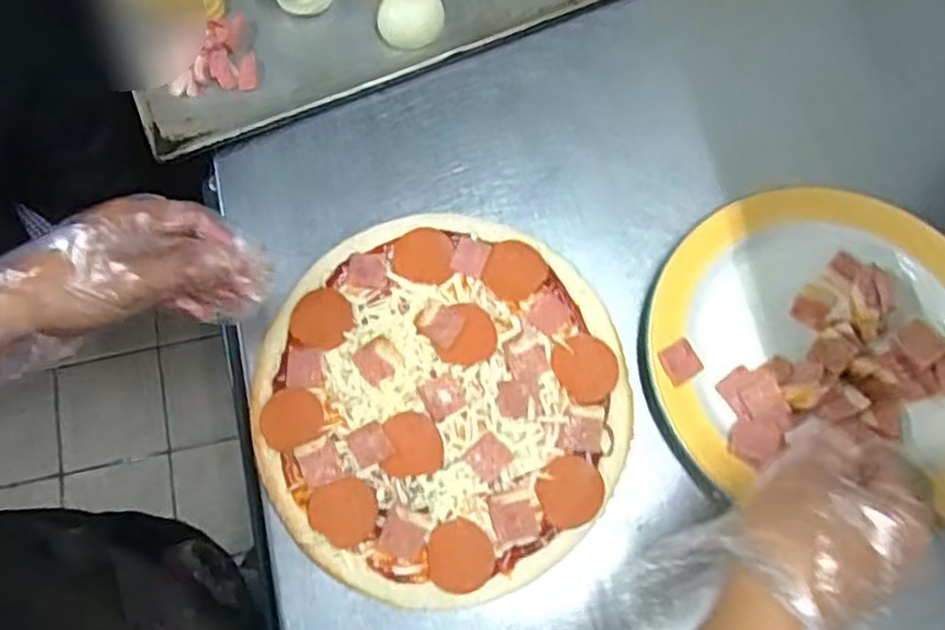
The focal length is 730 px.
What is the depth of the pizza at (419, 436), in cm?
50.4
